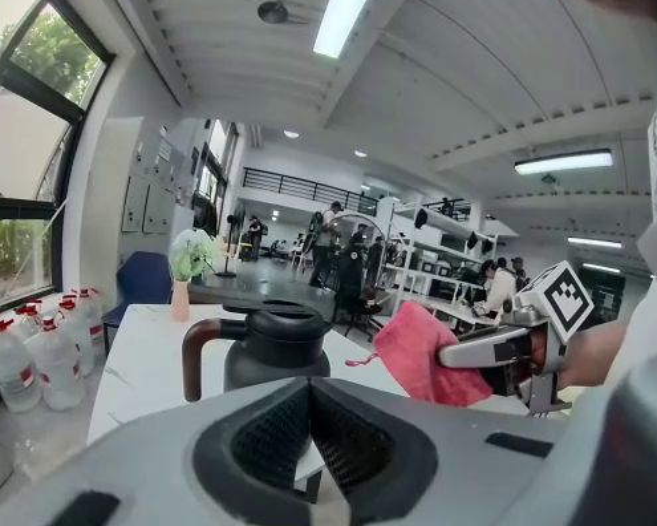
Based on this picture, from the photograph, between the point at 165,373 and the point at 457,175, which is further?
the point at 457,175

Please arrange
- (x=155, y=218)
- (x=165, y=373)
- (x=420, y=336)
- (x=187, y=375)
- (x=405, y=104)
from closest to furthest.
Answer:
(x=187, y=375) → (x=420, y=336) → (x=165, y=373) → (x=155, y=218) → (x=405, y=104)

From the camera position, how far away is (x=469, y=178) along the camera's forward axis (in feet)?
10.418

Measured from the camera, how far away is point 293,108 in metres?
2.332

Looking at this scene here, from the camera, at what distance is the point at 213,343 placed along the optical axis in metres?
0.463

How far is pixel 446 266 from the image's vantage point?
2979 mm

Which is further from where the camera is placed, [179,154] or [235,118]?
[235,118]

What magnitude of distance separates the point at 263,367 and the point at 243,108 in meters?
3.229

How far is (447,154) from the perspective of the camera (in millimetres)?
2750

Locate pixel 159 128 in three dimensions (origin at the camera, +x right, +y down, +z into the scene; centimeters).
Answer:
(-142.7, -122.7, 122.4)

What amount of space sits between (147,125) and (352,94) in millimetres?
2162

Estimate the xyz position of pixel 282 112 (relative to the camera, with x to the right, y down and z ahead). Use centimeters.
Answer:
(-58.0, -205.5, 233.4)

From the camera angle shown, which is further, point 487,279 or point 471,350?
point 487,279

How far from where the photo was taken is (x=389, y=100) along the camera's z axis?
6.634 ft

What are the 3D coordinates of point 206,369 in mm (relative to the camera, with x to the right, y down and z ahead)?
(-263, 232, 351)

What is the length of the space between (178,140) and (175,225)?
4.666ft

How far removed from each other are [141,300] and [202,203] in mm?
3045

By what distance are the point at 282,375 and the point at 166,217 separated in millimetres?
2311

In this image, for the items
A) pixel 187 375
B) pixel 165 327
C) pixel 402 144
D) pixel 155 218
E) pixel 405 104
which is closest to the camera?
pixel 187 375

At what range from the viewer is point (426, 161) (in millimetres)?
3083

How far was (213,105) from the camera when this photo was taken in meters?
2.149

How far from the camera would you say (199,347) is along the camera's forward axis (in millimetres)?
174

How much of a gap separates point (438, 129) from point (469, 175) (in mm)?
1317
